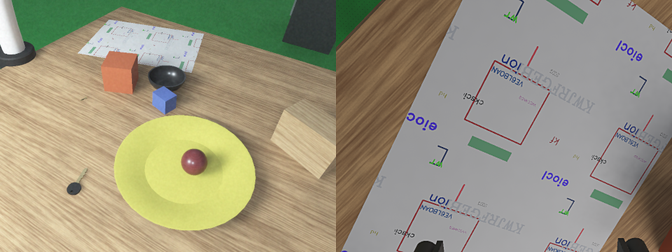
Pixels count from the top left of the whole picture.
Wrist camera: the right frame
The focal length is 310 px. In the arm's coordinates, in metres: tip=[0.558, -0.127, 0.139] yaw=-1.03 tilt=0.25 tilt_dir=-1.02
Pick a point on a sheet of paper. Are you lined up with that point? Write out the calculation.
Sheet of paper: pixel (532, 129)
Where the gripper would land: (489, 146)
Gap right in the picture ≈ 0.034 m
Gap up in the picture ≈ 0.011 m
Picture right, in the arm's axes = (cos(yaw), sin(yaw)) = (cos(-1.03), sin(-1.03)) = (0.515, -0.857)
Picture up, in the arm's axes = (-sin(yaw), cos(yaw)) = (0.857, 0.515)
Move = gap right × picture right + gap up × picture up = 0.034 × (0.515, -0.857) + 0.011 × (0.857, 0.515) = (0.027, -0.023) m
Goal = tip + move = (0.558, -0.127) + (0.027, -0.023) = (0.585, -0.150) m
Distance to move = √(0.027² + (-0.023)²) = 0.035 m
Lined up (within 0.02 m)? 0.035 ≥ 0.02, so no
